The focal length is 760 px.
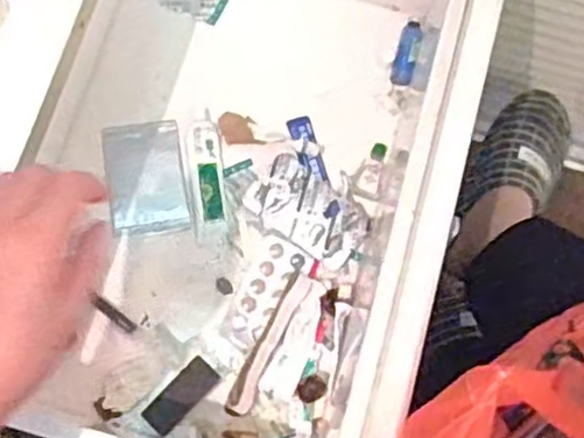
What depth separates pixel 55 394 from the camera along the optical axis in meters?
0.600

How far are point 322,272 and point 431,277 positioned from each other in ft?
0.467

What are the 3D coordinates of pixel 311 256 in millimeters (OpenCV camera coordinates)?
(16, 32, 631)

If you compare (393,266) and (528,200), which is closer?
(393,266)

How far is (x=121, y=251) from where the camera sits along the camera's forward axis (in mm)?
632

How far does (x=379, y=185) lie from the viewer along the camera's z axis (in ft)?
2.149

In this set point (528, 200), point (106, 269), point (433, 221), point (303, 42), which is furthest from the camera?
point (528, 200)

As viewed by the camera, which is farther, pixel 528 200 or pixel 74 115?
pixel 528 200

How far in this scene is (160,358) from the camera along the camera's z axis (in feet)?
2.013

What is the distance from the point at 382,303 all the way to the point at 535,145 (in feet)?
1.528

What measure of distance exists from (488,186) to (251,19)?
0.345 metres

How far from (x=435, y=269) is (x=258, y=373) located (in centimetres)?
18.1

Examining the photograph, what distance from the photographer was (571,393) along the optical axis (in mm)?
388

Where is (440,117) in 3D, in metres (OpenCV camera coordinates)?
(0.106, -0.073, 0.546)

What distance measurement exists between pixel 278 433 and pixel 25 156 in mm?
294

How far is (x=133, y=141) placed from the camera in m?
0.659

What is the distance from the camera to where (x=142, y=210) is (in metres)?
0.642

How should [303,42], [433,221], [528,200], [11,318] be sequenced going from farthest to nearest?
[528,200], [303,42], [433,221], [11,318]

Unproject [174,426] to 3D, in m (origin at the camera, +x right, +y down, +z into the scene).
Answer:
(-0.092, 0.162, 0.587)

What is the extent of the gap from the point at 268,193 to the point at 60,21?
0.227 metres

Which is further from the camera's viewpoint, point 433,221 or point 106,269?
point 106,269

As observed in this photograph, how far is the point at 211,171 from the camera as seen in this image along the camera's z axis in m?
0.646

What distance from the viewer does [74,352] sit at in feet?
1.998
